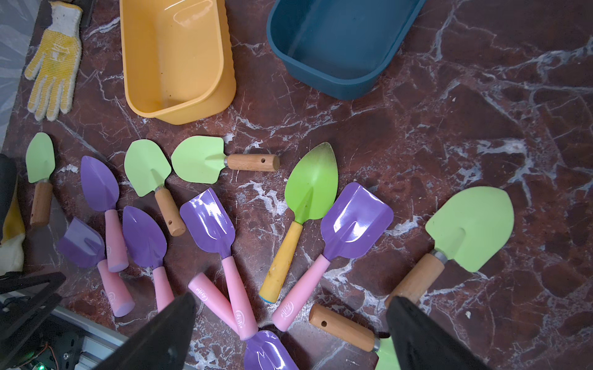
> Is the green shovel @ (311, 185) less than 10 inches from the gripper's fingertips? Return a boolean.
True
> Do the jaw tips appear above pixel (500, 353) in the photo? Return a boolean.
True.
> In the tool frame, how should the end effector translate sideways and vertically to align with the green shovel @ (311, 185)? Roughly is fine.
Go 1 inch to the right and 2 inches down.
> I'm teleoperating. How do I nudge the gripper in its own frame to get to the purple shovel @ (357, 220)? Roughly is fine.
Right 3 inches; down 3 inches; forward 6 inches.
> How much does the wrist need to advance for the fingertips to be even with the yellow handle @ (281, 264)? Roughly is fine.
6 inches.
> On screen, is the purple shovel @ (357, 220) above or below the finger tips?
The purple shovel @ (357, 220) appears above the finger tips in the image.
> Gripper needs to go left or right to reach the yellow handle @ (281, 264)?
Left.
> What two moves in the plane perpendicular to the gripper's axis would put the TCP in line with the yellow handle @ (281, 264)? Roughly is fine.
Left 1 inch; down 5 inches.
